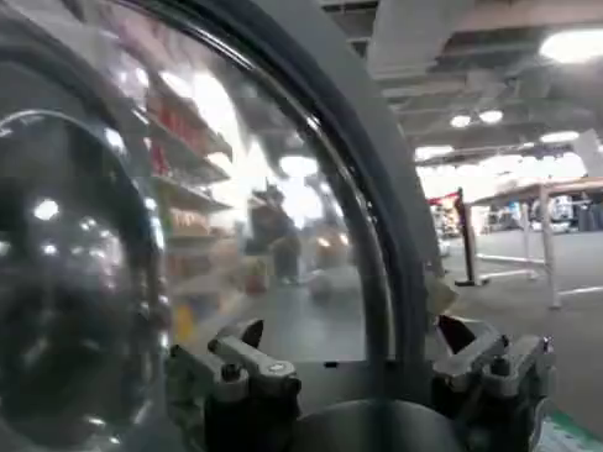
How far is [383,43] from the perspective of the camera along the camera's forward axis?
5.451 m

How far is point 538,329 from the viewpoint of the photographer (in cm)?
200.4

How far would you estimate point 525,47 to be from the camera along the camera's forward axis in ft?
20.180

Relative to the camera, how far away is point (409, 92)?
728.9 centimetres

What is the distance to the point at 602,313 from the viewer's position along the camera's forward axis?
6.905 feet

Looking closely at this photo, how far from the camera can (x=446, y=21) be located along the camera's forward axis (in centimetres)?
475.4

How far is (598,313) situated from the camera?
211.7 centimetres
